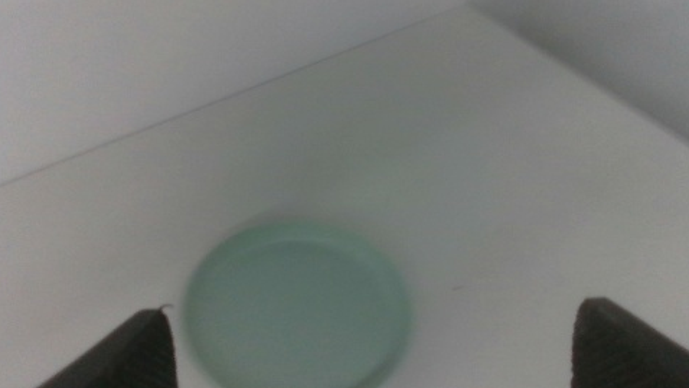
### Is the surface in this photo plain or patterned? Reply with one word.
Plain

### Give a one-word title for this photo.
Dish

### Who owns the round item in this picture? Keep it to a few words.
Can't tell from the photo.

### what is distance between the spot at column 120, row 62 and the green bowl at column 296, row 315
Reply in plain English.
Approximately 11.8 inches.

